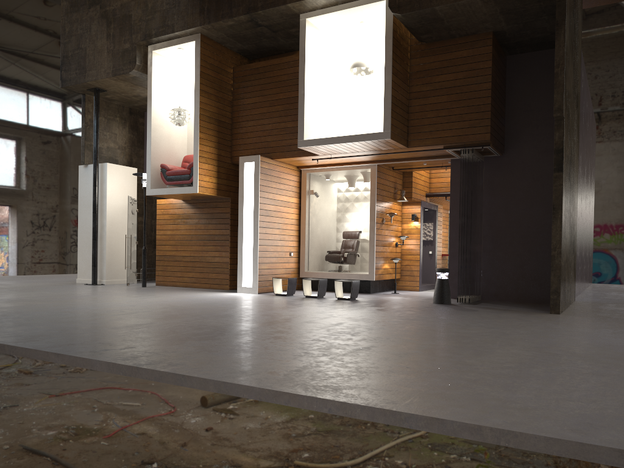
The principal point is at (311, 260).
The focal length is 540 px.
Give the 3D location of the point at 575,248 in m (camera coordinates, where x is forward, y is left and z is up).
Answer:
(11.48, -5.60, 0.26)

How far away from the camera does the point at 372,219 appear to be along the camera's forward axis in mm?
12501

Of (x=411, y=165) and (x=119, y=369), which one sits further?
(x=411, y=165)

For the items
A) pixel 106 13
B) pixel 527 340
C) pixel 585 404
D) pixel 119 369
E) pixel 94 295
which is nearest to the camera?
pixel 585 404

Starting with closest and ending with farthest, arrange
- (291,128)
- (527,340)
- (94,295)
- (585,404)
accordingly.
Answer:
(585,404) → (527,340) → (94,295) → (291,128)

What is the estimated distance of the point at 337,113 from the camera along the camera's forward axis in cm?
1210

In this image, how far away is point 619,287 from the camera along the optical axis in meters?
17.6

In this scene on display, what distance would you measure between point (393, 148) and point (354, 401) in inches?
324

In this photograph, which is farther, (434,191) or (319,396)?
(434,191)

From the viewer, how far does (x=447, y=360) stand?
480cm

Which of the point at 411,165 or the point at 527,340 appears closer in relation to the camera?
the point at 527,340

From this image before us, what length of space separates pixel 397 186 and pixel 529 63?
162 inches

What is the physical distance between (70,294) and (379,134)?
703 centimetres

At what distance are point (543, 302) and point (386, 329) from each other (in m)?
5.54

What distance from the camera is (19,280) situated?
15388 millimetres

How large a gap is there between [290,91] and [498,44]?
14.5 feet

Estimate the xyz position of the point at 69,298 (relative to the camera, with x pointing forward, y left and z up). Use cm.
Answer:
(1017, 457, -70)

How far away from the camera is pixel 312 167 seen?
43.0 ft

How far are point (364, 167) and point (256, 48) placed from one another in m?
3.82

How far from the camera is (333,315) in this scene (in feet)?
26.4

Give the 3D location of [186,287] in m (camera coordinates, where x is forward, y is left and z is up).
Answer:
(13.69, 3.19, -0.67)

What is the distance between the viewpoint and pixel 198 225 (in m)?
13.5

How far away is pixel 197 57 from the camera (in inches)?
470
